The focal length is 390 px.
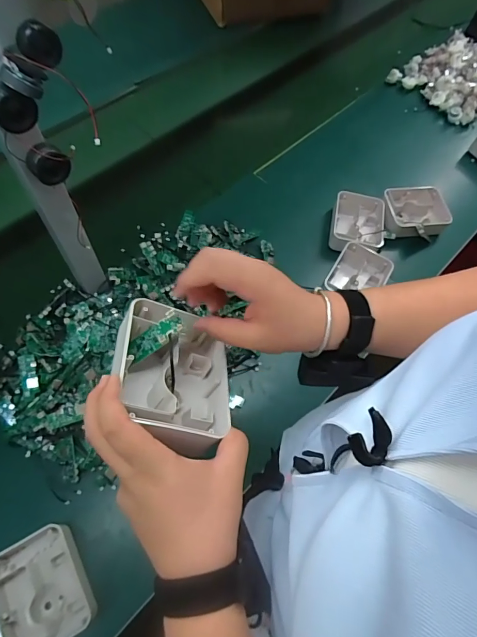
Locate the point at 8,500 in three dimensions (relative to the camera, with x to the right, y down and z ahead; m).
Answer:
(-0.340, 0.268, 0.572)

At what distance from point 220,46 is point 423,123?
0.603m

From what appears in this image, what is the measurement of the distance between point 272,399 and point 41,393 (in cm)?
35.8

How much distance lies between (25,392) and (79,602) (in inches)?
11.20

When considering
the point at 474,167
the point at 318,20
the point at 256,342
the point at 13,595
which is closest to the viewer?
the point at 256,342

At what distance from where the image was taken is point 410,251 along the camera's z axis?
0.792 meters

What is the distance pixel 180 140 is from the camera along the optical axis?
98.4 cm

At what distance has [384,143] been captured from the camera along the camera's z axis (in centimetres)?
93.7

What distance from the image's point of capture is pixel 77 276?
644 mm

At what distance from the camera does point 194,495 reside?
27.1cm

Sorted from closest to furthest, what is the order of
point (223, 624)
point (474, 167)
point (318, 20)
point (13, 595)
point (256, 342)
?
point (223, 624) → point (256, 342) → point (13, 595) → point (474, 167) → point (318, 20)

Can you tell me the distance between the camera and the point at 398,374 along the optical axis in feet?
0.864

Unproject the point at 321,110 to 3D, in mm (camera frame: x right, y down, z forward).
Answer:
(250, -625, 1167)

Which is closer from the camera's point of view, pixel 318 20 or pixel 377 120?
pixel 377 120

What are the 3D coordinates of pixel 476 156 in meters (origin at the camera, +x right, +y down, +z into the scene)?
(0.558, -0.379, 0.907)

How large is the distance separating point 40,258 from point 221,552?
2.123 feet

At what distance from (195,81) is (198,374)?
1.063 m

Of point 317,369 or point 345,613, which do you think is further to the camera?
point 317,369

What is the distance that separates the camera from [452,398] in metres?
0.209

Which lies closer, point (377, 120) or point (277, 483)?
point (277, 483)

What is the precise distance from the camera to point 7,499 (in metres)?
0.573

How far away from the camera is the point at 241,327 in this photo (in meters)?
0.338

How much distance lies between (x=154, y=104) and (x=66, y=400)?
98.0cm
